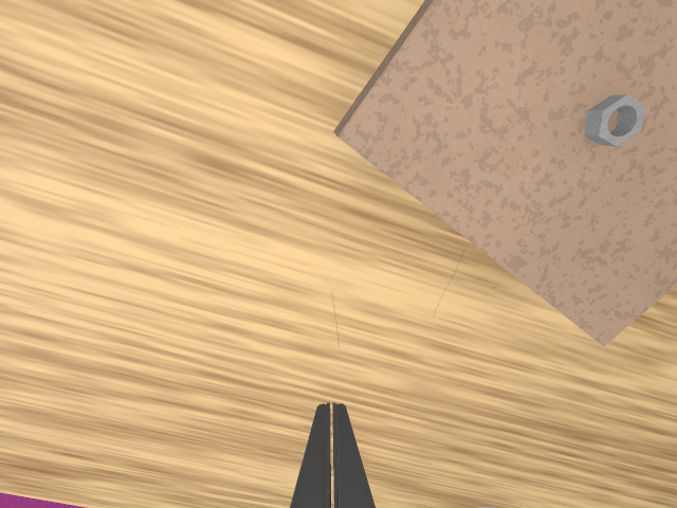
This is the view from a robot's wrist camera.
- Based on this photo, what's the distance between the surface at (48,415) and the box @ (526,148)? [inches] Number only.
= 12.0
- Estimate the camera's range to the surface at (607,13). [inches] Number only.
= 3.9
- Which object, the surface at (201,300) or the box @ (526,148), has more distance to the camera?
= surface at (201,300)
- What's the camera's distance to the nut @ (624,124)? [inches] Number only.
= 4.2
